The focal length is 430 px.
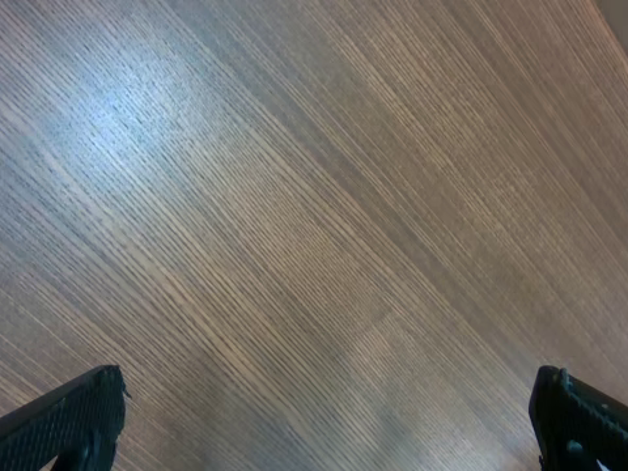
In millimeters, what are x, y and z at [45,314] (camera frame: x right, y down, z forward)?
(-144, 42, 231)

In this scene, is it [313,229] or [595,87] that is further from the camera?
[595,87]

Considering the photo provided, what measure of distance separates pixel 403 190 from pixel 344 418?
153mm

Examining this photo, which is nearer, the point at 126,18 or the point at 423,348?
the point at 126,18

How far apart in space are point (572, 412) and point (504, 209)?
0.810 feet

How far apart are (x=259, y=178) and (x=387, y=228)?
8.9cm

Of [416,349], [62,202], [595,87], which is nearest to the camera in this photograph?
[62,202]

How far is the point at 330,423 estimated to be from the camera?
0.883 ft

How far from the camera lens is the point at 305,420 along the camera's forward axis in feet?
0.871

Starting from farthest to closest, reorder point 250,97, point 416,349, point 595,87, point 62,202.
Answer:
point 595,87 > point 416,349 > point 250,97 > point 62,202

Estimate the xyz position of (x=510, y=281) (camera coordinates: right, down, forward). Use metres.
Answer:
(0.144, 0.034, 0.303)

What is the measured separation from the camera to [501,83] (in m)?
0.303

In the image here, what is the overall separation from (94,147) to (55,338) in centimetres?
10.6

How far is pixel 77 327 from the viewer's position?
0.772 ft

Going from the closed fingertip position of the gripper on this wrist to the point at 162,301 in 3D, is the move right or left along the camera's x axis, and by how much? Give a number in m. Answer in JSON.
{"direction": "left", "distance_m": 0.089}

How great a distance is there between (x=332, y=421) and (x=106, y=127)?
222 millimetres

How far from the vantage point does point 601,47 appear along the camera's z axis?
32.5 centimetres

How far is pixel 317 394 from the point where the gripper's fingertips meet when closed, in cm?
18.5

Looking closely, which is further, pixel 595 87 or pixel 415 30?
pixel 595 87

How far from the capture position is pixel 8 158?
228 mm

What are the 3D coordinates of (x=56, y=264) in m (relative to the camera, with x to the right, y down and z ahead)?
(-0.139, 0.016, 0.233)

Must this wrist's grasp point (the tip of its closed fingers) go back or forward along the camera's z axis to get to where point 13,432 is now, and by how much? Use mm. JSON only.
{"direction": "back", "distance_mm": 29}

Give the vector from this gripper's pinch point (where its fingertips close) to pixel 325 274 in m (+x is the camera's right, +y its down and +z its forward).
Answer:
(0.004, -0.009, 0.174)

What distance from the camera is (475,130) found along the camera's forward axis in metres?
0.297

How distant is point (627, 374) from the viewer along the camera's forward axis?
32.8 cm

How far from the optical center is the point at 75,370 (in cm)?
23.5

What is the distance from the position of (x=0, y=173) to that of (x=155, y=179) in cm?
7.6
